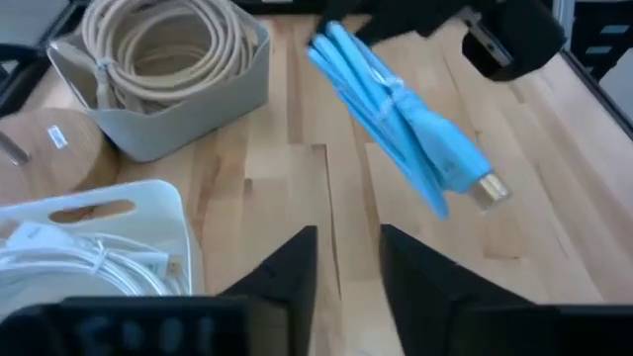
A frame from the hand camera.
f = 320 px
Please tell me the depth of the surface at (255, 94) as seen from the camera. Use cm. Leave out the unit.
37.2
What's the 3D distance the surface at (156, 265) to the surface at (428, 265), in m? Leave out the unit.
0.214
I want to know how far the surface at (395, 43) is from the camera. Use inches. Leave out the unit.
18.7
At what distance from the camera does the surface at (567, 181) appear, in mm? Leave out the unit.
337
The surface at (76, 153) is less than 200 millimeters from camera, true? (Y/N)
N.
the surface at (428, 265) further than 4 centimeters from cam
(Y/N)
Y.
